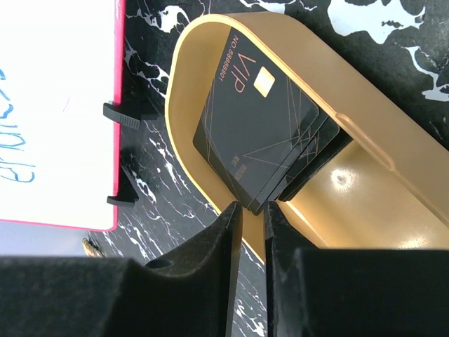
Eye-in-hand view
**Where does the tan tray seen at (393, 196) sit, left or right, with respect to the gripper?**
I'd say right.

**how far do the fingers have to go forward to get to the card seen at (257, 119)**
0.029m.

